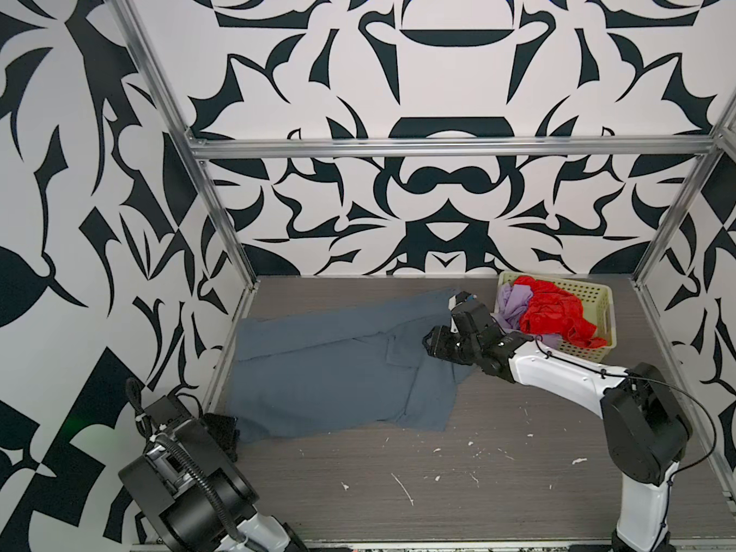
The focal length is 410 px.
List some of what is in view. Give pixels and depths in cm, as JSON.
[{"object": "grey t shirt", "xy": [368, 359], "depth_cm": 105.1}, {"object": "pale green plastic basket", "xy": [597, 301], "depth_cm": 114.0}, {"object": "red t shirt", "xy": [551, 310], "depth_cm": 100.3}, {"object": "black corrugated cable hose", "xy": [237, 534], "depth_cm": 50.8}]
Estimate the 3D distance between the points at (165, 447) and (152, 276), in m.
0.505
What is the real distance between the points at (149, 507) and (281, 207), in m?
0.829
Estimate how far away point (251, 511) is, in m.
0.494
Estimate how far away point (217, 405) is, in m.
1.008
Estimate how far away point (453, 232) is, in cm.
116.6
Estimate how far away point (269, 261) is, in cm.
123.2
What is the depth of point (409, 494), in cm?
84.1
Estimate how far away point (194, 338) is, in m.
1.007
